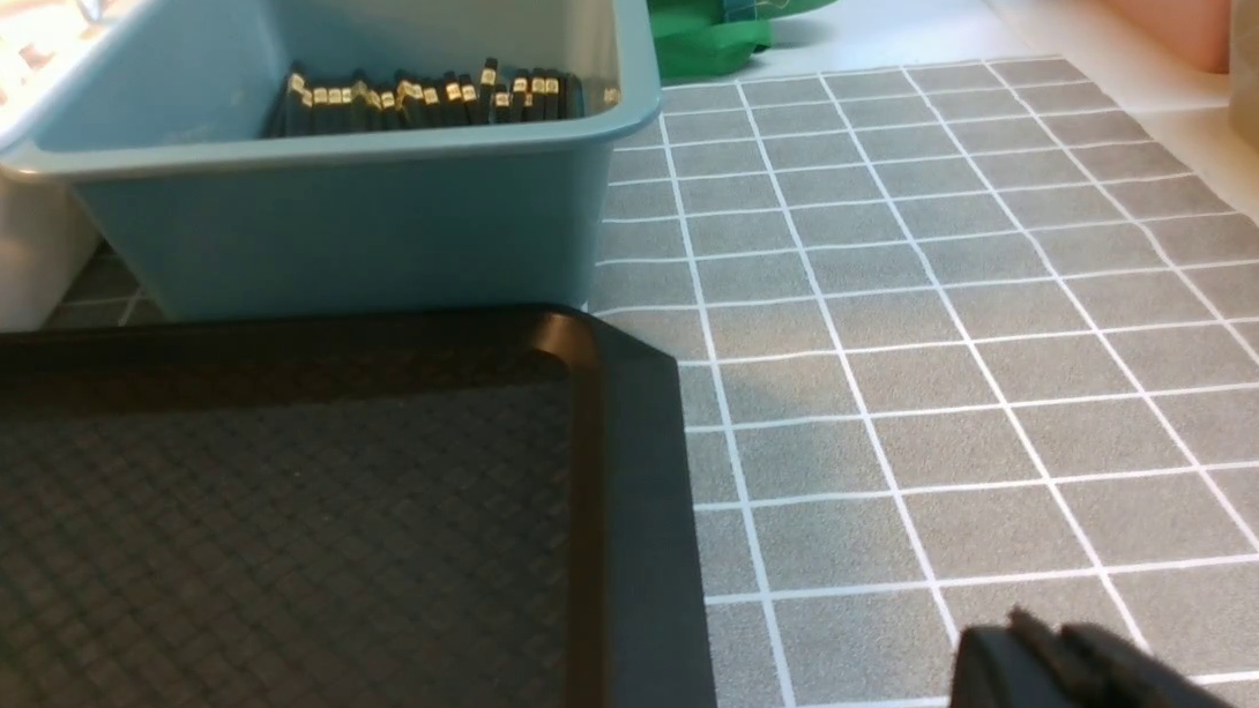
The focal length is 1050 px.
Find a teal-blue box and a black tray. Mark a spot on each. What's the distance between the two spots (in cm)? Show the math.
Teal-blue box: at (349, 226), depth ≈ 38.0 cm
Black tray: at (638, 549), depth ≈ 28.3 cm
Gap across the image ≈ 14.9 cm
Depth gap = 38.0 − 28.3 = 9.7 cm
Distance = √(gap across the image² + depth gap²) = √(14.9² + 9.7²) = 17.8 cm
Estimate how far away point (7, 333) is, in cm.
41.5
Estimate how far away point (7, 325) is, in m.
0.416
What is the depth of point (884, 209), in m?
0.492
